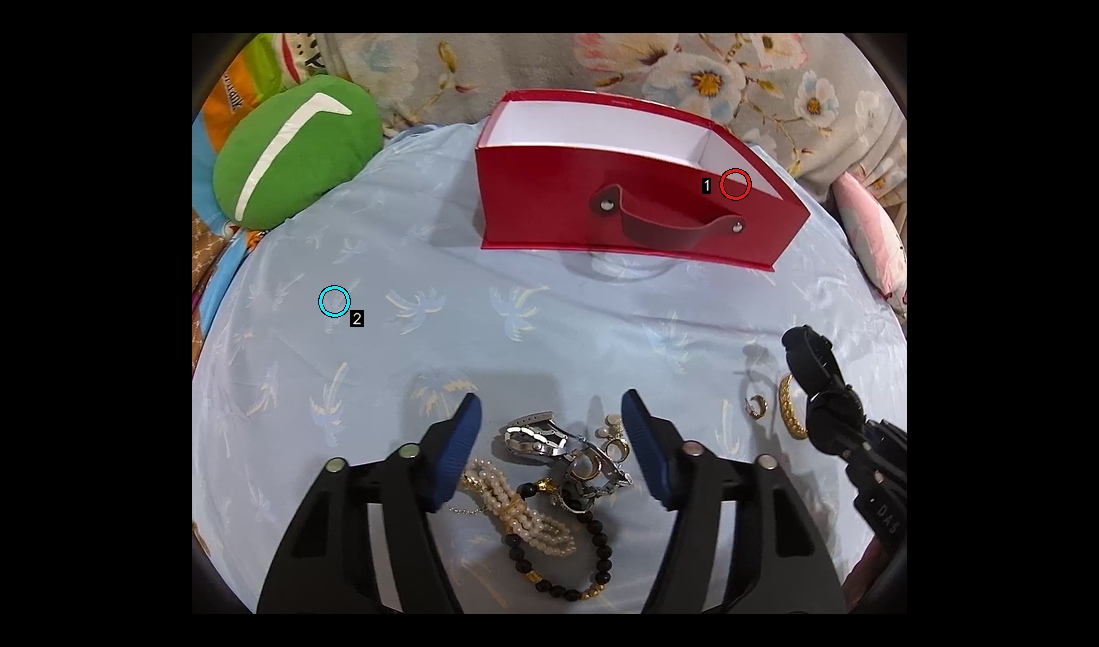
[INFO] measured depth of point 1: 16.2 cm
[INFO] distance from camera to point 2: 18.5 cm
